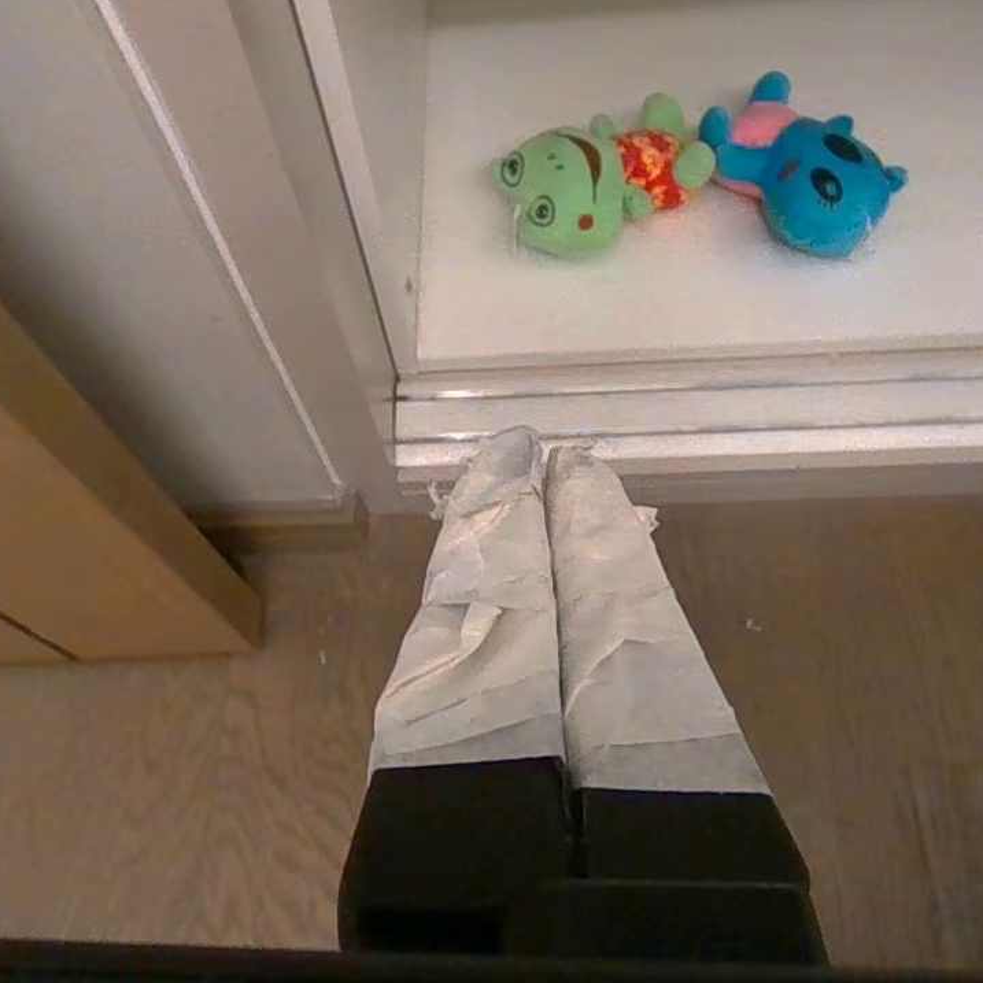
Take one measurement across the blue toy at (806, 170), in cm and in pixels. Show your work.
Physical span ≈ 15.4 cm
Edges: (742, 111), (871, 230)
Span in pixels = √((871 - 742)² + (230 - 111)²) = 176 px
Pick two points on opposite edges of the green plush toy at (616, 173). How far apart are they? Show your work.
Physical span ≈ 16.8 cm
Edges: (518, 212), (700, 141)
Span in pixels = √((700 - 518)² + (212 - 141)²) = 195 px
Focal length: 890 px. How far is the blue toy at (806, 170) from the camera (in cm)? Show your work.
Distance from the camera = focal length × physical span / span in pixels = 890 × 15.4 / 176 = 77.9 cm
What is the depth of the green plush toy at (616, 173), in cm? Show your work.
Distance from the camera = focal length × physical span / span in pixels = 890 × 16.8 / 195 = 76.7 cm
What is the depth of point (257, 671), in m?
0.76
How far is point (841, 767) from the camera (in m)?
0.68
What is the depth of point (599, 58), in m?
0.92
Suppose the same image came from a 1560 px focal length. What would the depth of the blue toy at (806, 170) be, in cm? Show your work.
Distance from the camera = focal length × physical span / span in pixels = 1560 × 15.4 / 176 = 136.5 cm
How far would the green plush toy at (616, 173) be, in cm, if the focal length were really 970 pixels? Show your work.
Distance from the camera = focal length × physical span / span in pixels = 970 × 16.8 / 195 = 83.6 cm
